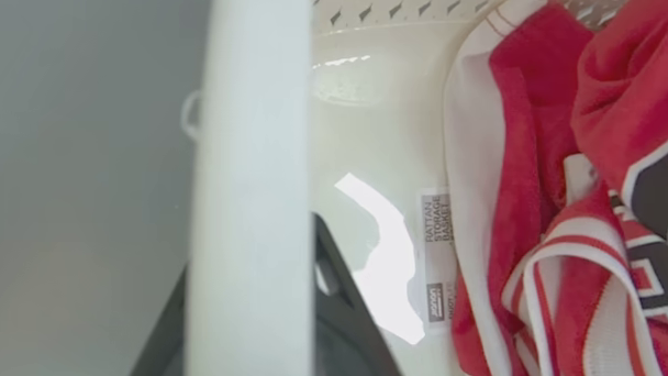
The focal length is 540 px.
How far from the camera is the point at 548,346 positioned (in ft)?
0.57

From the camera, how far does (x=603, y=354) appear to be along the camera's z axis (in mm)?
163

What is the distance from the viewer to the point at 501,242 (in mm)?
191

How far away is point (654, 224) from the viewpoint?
15.0cm

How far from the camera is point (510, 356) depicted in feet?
0.61

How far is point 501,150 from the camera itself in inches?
7.67
